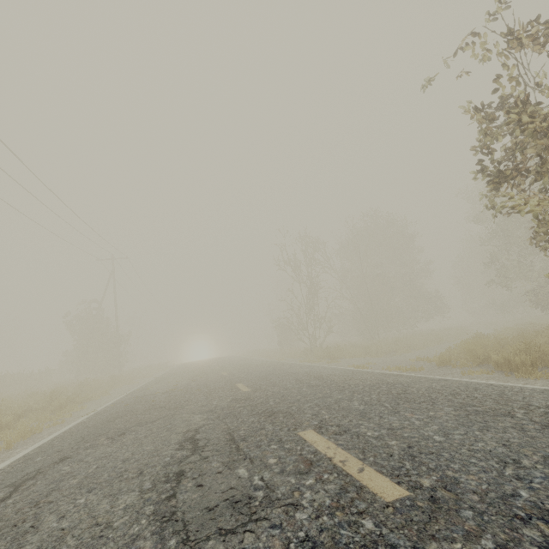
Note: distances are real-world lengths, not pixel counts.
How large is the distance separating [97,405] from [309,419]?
888 centimetres

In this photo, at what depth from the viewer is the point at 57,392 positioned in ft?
34.6

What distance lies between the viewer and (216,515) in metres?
1.71

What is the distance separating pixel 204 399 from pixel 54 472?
3143mm

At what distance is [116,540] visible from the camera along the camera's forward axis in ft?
5.31

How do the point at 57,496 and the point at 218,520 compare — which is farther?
the point at 57,496

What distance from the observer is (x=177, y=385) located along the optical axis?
9.55 metres

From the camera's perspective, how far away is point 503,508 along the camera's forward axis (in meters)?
1.43

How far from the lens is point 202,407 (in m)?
5.14

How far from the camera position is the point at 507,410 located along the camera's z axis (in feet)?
9.69

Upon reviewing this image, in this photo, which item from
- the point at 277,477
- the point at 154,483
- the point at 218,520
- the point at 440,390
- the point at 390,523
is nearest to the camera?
the point at 390,523

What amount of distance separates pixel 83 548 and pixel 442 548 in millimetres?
1935

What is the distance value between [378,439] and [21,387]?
85.9ft

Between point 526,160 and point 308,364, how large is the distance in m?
9.48

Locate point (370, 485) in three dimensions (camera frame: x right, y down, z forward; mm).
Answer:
(625, 1376, 1794)

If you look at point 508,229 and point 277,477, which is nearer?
point 277,477

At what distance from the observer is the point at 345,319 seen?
33188 mm

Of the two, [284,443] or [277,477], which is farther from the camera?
[284,443]

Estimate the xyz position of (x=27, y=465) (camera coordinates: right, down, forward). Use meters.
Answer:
(-3.10, 2.39, 3.44)

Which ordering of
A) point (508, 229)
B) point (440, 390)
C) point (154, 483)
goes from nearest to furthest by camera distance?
point (154, 483), point (440, 390), point (508, 229)

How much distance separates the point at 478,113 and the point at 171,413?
7089 millimetres

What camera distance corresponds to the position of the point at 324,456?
2305 millimetres

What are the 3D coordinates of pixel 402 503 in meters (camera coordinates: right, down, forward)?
(0.73, 1.30, 1.56)
